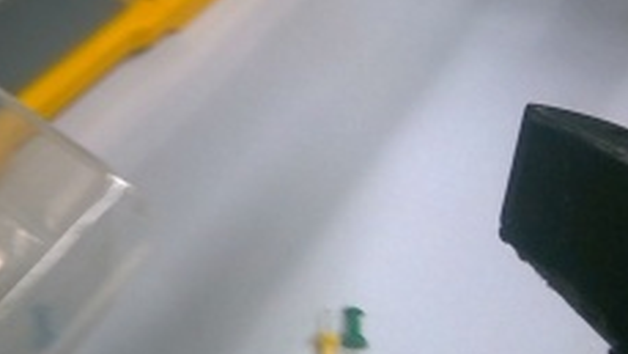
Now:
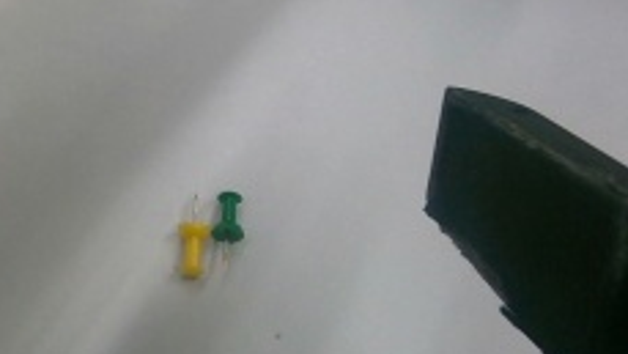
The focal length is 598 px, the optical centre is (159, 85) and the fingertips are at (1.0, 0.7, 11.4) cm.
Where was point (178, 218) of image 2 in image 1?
[312, 327]
